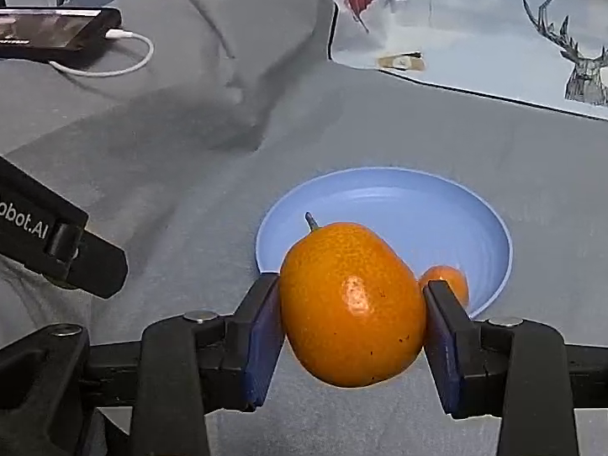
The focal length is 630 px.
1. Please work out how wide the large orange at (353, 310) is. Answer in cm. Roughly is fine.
Around 3 cm, I'd say.
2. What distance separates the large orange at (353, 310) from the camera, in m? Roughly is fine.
Maybe 0.12 m.
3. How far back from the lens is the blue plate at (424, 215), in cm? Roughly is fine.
Close to 53 cm.
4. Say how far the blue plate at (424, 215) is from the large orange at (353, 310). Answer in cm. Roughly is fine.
Roughly 41 cm in a straight line.
